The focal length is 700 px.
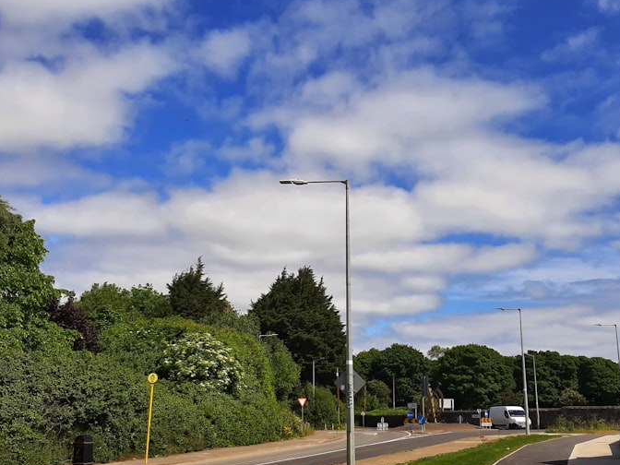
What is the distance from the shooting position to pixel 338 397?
7219 cm

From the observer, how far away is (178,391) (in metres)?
35.8

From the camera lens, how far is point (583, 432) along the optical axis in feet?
176

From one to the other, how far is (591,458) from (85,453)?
711 inches

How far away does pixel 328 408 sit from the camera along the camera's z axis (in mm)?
66514

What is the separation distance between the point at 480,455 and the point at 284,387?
3191 cm

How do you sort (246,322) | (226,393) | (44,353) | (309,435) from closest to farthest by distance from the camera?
(44,353), (226,393), (309,435), (246,322)

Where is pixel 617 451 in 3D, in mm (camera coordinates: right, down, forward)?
(12753, 9090, 28308)

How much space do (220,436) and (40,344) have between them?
33.8 feet

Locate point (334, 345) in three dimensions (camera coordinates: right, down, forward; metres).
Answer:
(2.76, 12.85, 78.23)

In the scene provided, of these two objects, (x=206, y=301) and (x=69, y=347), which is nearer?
(x=69, y=347)

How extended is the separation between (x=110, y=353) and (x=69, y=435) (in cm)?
1309

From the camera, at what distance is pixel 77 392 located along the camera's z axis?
24573 millimetres

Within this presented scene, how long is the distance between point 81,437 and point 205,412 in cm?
1100

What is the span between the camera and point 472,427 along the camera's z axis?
6794cm

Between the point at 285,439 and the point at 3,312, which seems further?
the point at 285,439

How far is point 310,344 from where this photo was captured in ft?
250

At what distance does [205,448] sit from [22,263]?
39.1 ft

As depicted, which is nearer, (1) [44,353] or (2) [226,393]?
(1) [44,353]

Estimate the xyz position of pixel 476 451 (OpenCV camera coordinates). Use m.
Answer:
(7.14, 9.41, 29.31)

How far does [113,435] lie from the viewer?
85.3 ft

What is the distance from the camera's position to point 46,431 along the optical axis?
75.9 feet

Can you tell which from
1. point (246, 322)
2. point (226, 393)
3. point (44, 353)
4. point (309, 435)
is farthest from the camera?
point (246, 322)
